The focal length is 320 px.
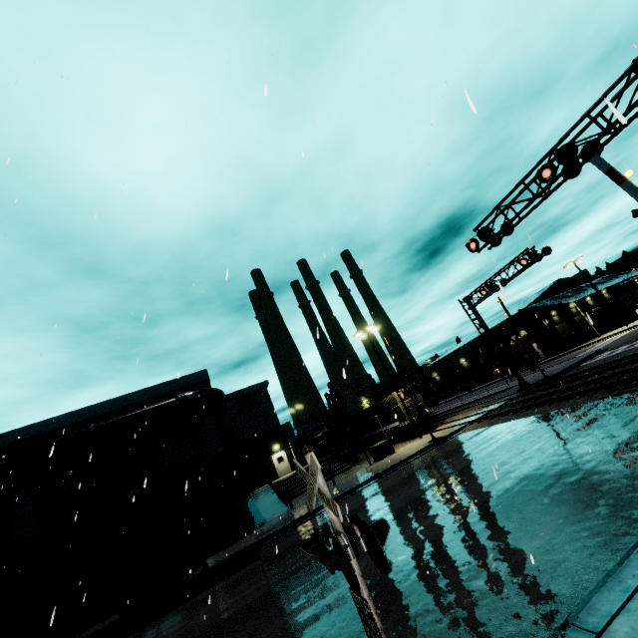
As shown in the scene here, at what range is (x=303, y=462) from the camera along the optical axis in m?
35.1

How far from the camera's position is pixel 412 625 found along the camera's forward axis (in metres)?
5.22

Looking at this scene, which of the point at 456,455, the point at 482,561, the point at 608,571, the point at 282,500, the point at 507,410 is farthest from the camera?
the point at 282,500

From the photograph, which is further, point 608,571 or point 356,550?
point 608,571

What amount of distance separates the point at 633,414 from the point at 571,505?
583cm

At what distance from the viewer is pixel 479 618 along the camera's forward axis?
4.70 metres

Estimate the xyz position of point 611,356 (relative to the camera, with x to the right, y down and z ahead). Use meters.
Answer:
(21.41, 2.74, 23.34)

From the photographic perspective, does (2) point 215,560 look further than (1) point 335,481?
No

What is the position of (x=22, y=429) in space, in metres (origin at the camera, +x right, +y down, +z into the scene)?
(-17.16, 6.37, 18.45)

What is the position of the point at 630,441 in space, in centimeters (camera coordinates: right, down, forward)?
(797, 313, 816)

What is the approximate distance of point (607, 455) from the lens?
7992mm

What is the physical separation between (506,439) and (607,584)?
1146 cm

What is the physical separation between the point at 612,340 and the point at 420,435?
1002 inches

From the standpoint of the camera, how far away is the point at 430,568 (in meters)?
6.64

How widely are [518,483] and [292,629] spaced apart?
22.0 ft

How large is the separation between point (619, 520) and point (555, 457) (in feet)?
14.9

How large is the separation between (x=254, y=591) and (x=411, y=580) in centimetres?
616

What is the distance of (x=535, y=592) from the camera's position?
469cm

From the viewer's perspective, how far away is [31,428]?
61.0 feet

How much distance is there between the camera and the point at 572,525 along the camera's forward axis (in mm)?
5840

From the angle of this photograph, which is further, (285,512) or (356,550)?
(285,512)

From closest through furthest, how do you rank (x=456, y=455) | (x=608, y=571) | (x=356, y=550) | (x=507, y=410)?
(x=356, y=550) < (x=608, y=571) < (x=456, y=455) < (x=507, y=410)

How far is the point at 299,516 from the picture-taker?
55.2ft
